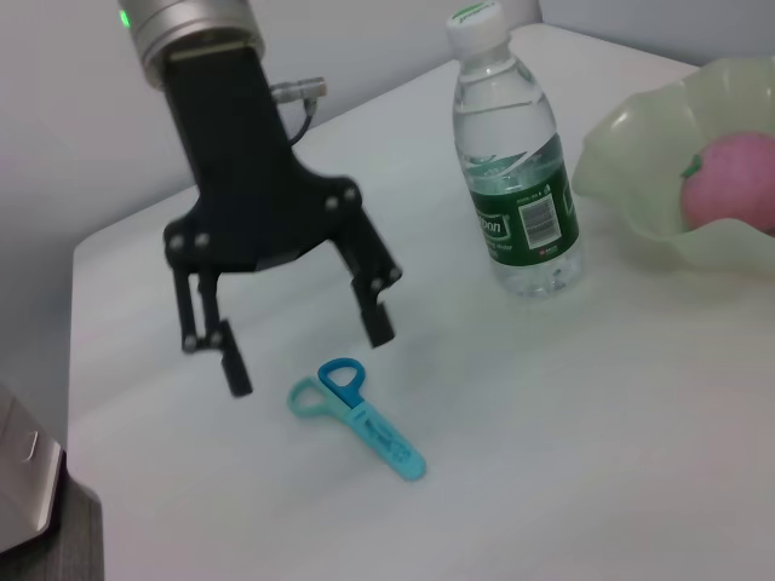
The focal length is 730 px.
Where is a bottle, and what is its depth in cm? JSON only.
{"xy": [506, 139], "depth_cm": 41.1}
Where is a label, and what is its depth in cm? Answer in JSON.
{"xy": [528, 224], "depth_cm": 43.4}
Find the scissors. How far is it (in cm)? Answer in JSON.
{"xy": [343, 402], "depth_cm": 44.1}
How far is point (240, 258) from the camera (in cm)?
32.5
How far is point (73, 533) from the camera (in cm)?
154.2
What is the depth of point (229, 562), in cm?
38.4
